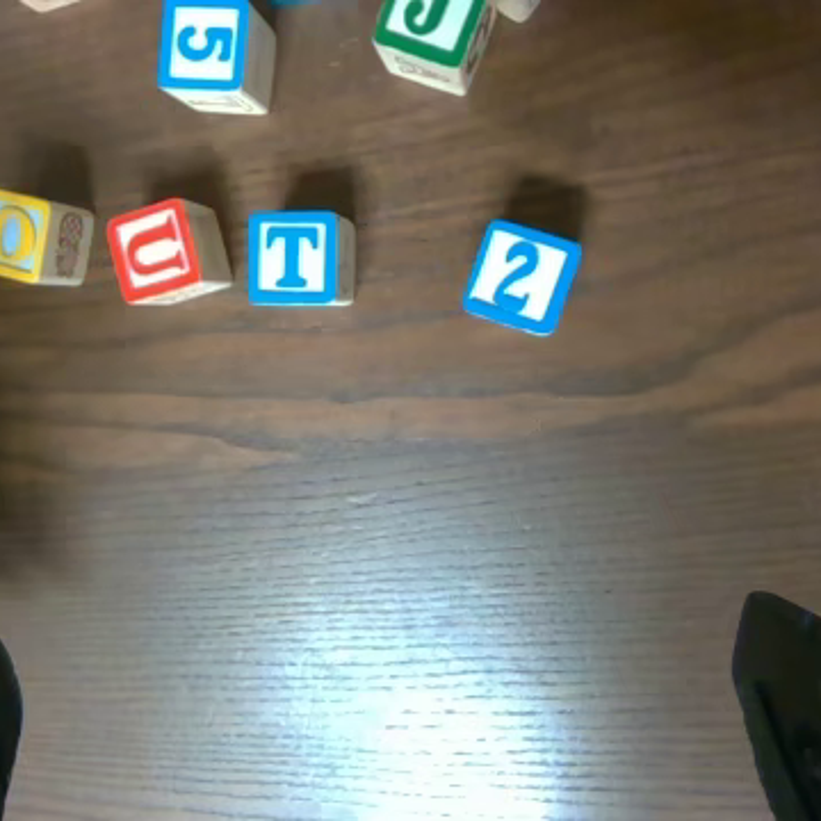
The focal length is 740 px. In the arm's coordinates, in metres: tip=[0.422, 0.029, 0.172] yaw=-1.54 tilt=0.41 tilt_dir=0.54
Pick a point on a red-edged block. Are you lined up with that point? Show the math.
Red-edged block: pixel (167, 249)
Going straight down, the gripper lands at: (457, 468)
Offset right in the image ≈ -0.098 m
Offset up in the image ≈ 0.077 m
Image right, in the arm's axes = (cos(yaw), sin(yaw)) = (cos(-1.54), sin(-1.54)) = (0.031, -1.000)
Image up, in the arm's axes = (-sin(yaw), cos(yaw)) = (1.000, 0.031)
Move = offset right × image right + offset up × image up = -0.098 × (0.031, -1.000) + 0.077 × (1.000, 0.031) = (0.074, 0.100) m
New position = tip + move = (0.422, 0.029) + (0.074, 0.100) = (0.496, 0.129) m
Distance to move = √(0.074² + 0.100²) = 0.124 m
Lined up (within 0.02 m)? 0.124 ≥ 0.02, so no
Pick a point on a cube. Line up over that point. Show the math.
Cube: pixel (217, 42)
Going straight down, the gripper lands at: (457, 468)
Offset right in the image ≈ -0.078 m
Offset up in the image ≈ 0.143 m
Image right, in the arm's axes = (cos(yaw), sin(yaw)) = (cos(-1.54), sin(-1.54)) = (0.031, -1.000)
Image up, in the arm's axes = (-sin(yaw), cos(yaw)) = (1.000, 0.031)
Move = offset right × image right + offset up × image up = -0.078 × (0.031, -1.000) + 0.143 × (1.000, 0.031) = (0.141, 0.082) m
New position = tip + move = (0.422, 0.029) + (0.141, 0.082) = (0.563, 0.111) m
Distance to move = √(0.141² + 0.082²) = 0.163 m
Lined up before the move (within 0.02 m)? 0.163 ≥ 0.02, so no
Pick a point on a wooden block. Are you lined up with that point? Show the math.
Wooden block: pixel (30, 231)
Going straight down, the gripper lands at: (457, 468)
Offset right in the image ≈ -0.150 m
Offset up in the image ≈ 0.086 m
Image right, in the arm's axes = (cos(yaw), sin(yaw)) = (cos(-1.54), sin(-1.54)) = (0.031, -1.000)
Image up, in the arm's axes = (-sin(yaw), cos(yaw)) = (1.000, 0.031)
Move = offset right × image right + offset up × image up = -0.150 × (0.031, -1.000) + 0.086 × (1.000, 0.031) = (0.081, 0.153) m
New position = tip + move = (0.422, 0.029) + (0.081, 0.153) = (0.503, 0.182) m
Distance to move = √(0.081² + 0.153²) = 0.173 m
Lined up (within 0.02 m)? 0.173 ≥ 0.02, so no
